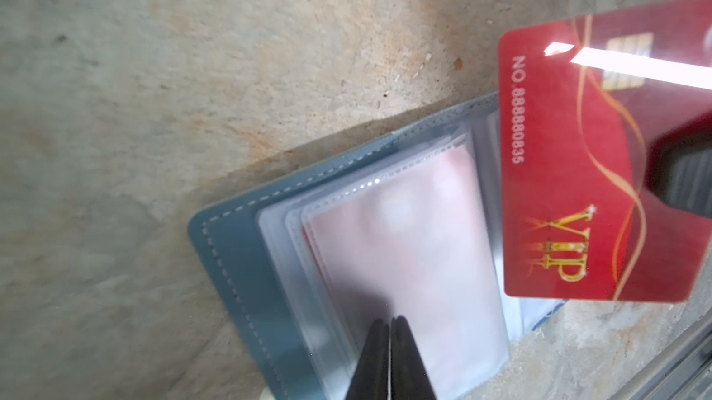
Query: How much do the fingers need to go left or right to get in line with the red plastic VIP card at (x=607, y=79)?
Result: For the red plastic VIP card at (x=607, y=79): 0.053 m right.
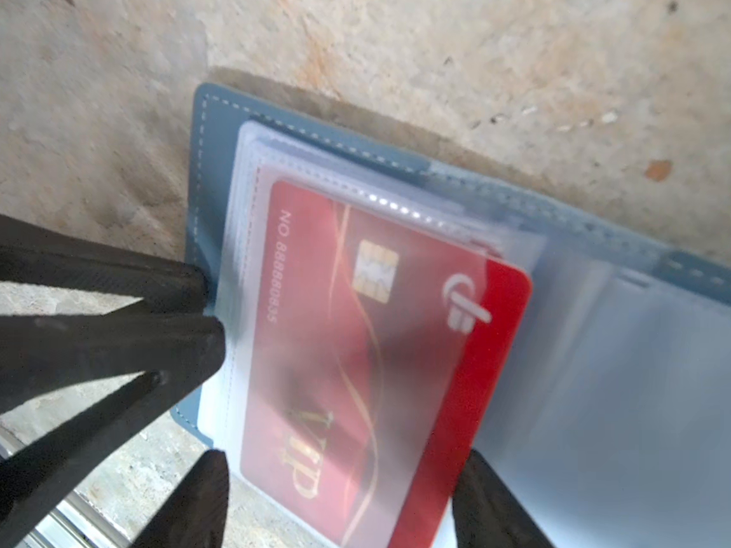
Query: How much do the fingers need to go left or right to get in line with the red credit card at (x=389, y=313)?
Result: For the red credit card at (x=389, y=313): 0.013 m right.
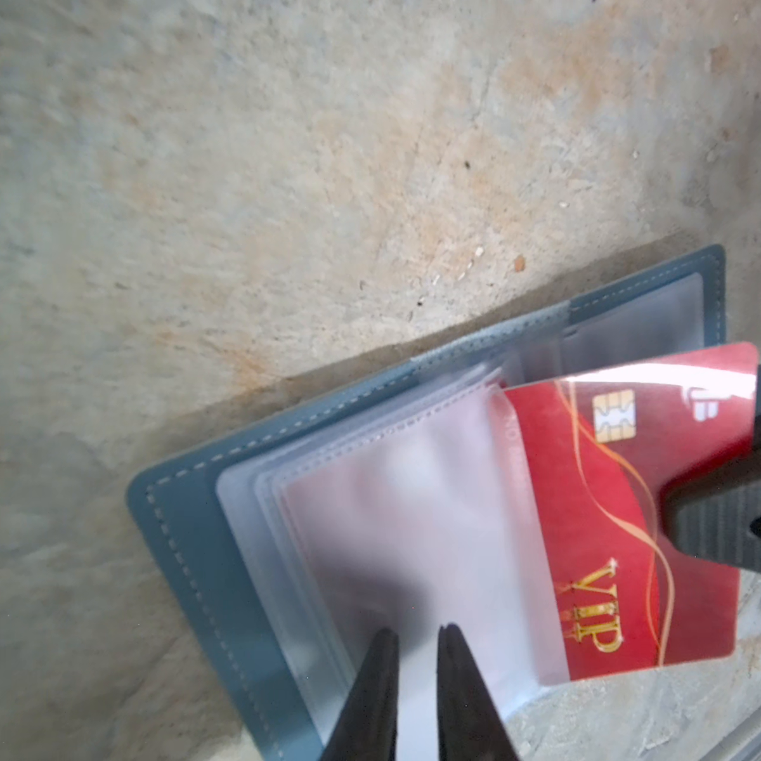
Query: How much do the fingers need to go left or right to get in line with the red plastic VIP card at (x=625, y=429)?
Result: For the red plastic VIP card at (x=625, y=429): 0.048 m right.
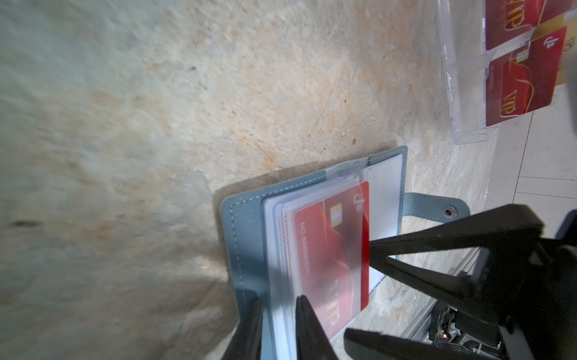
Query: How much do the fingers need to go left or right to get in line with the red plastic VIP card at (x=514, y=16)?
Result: For the red plastic VIP card at (x=514, y=16): 0.213 m right.
